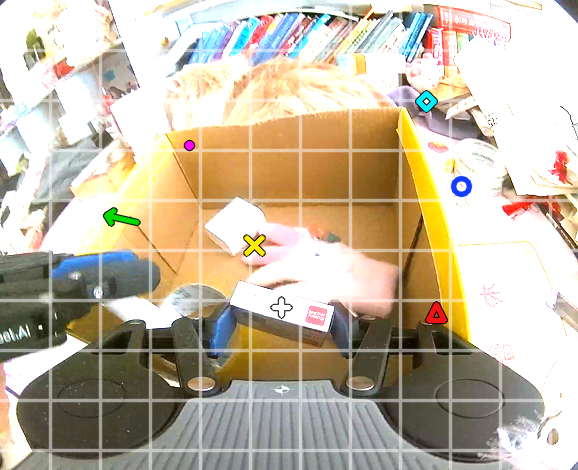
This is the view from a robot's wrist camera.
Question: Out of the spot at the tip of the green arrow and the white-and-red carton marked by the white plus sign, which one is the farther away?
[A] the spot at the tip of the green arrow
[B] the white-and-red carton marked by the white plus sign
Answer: A

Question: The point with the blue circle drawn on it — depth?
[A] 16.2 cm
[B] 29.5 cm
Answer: B

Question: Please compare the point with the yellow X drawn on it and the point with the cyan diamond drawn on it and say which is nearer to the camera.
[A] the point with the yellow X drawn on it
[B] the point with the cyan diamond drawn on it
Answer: A

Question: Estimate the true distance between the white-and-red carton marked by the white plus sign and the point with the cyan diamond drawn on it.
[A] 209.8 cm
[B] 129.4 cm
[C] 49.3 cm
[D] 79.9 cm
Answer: C

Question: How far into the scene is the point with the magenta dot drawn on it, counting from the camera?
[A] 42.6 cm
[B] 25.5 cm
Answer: B

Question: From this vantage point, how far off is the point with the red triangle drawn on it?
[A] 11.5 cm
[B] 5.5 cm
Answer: A

